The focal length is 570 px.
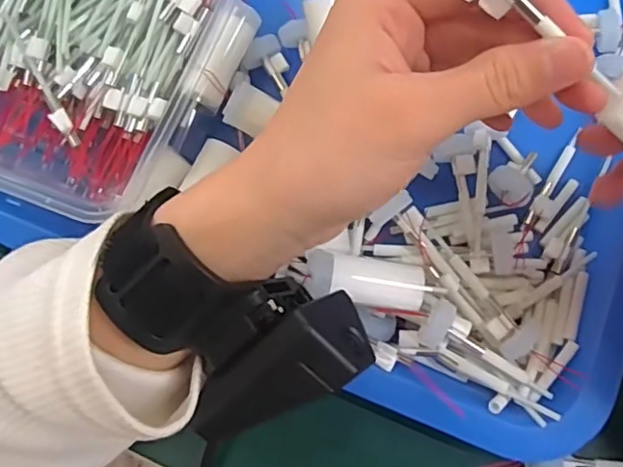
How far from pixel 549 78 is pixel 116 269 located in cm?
14.8

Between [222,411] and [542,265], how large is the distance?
153 millimetres

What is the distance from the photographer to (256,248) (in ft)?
0.617

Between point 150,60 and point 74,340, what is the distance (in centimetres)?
12.3

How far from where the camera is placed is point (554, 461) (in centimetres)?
23.3

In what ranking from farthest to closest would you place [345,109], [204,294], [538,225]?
[538,225] > [204,294] > [345,109]

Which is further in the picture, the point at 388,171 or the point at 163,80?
the point at 163,80

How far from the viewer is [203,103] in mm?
258

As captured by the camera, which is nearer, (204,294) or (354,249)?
(204,294)

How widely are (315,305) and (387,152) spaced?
0.205 feet

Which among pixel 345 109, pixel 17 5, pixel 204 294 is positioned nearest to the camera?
pixel 345 109

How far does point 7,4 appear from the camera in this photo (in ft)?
0.774

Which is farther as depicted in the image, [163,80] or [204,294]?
[163,80]

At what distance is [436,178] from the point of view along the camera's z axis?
264mm

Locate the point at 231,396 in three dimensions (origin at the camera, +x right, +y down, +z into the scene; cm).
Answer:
(-2.8, 5.7, 21.2)

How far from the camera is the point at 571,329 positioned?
0.791 ft

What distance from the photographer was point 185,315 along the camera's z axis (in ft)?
0.630

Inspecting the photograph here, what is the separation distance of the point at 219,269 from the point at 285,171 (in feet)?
0.142

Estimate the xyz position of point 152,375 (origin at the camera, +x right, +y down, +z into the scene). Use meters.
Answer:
(-0.056, 0.050, 0.214)

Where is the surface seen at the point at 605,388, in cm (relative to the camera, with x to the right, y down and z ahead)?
(11.8, 6.1, 22.7)

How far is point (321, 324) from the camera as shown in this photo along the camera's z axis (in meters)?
0.196

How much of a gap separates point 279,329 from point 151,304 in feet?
0.138

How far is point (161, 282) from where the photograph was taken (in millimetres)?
186
